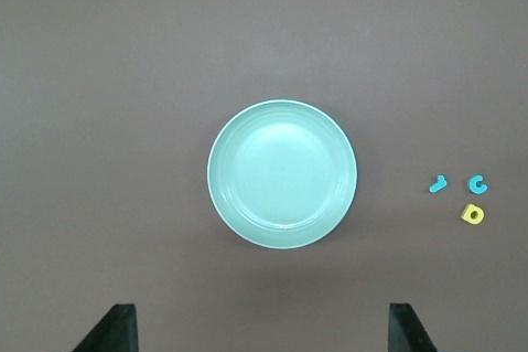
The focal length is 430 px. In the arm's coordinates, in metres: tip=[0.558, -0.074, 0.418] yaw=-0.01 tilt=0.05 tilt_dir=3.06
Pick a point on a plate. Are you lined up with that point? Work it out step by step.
Plate: pixel (281, 168)
Going straight down, the gripper lands at: (298, 171)
Gap right in the image ≈ -0.022 m
Gap up in the image ≈ 0.004 m
Image right, in the arm's axes = (cos(yaw), sin(yaw)) = (cos(-0.01), sin(-0.01)) = (1.000, -0.010)
Image up, in the arm's axes = (-sin(yaw), cos(yaw)) = (0.010, 1.000)
Move = gap right × image right + gap up × image up = -0.022 × (1.000, -0.010) + 0.004 × (0.010, 1.000) = (-0.022, 0.004) m
New position = tip + move = (0.558, -0.074) + (-0.022, 0.004) = (0.536, -0.070) m
Length of the move = √((-0.022)² + 0.004²) = 0.022 m
Lined up (within 0.02 m)? 0.022 ≥ 0.02, so no
